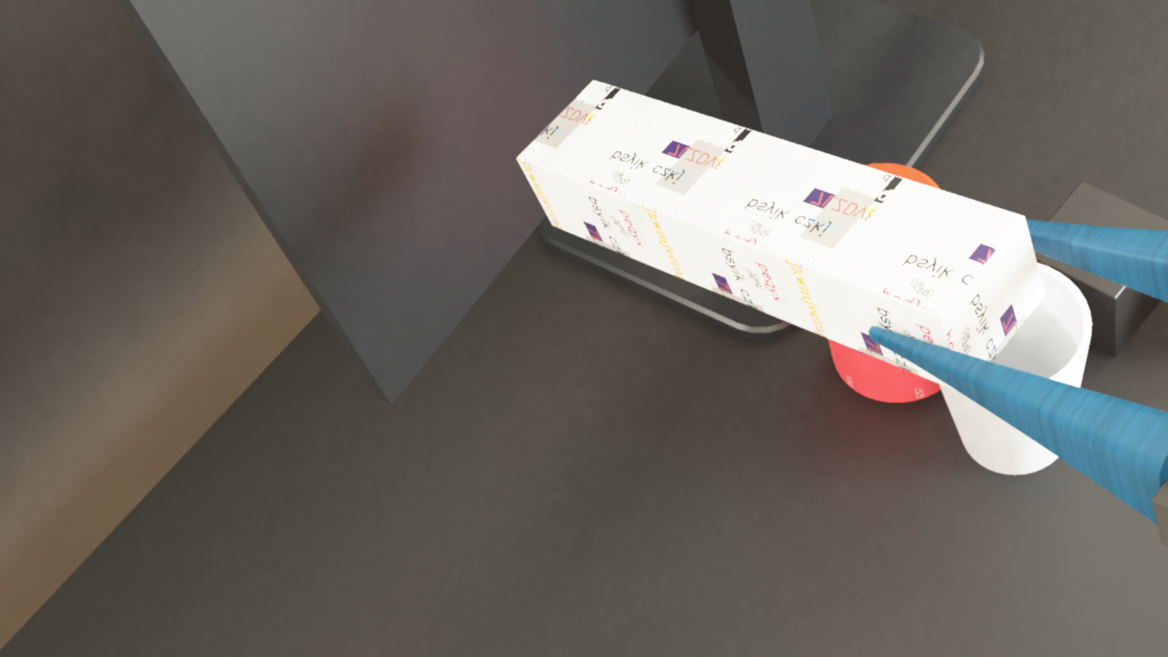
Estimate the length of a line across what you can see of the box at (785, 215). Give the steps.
Real span: about 5.5 cm
Endpoints: (749, 304), (812, 150)
Span in pixels = sqrt((812 - 749)^2 + (304 - 150)^2) = 166 px
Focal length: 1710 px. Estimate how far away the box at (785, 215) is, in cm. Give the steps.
Distance = focal length * real span / span in pixels = 1710 * 5.5 / 166 = 56.7 cm
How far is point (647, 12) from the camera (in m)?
0.780
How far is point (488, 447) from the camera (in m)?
0.858
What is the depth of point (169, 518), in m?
0.883
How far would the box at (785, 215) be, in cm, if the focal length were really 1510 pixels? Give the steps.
Distance = focal length * real span / span in pixels = 1510 * 5.5 / 166 = 50.0 cm
